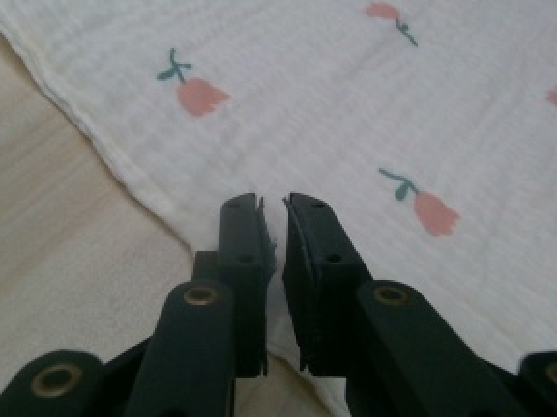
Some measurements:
Say the depth of point (10, 51). Tell me briefly.
12.5cm, roughly.

What's the distance between point (453, 219) and point (12, 31)? Tell me briefly.
Around 15.7cm.

What's the distance to point (12, 31) from the camera position? Tell me briefly.
Maybe 12.6cm.

Give the depth of point (207, 300) relative to the camera. Tell me briefly.
Looks like 6.8cm.

Estimate how far from the lens point (453, 219) is. Tell me briefly.
14.4cm or so.

Give me the range from the camera to point (66, 22). Tell me briefly.
13.5cm, roughly.

